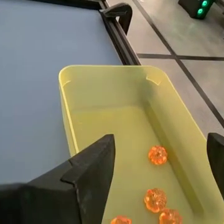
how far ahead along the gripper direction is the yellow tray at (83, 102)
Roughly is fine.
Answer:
6 inches
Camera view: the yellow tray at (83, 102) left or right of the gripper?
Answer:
left
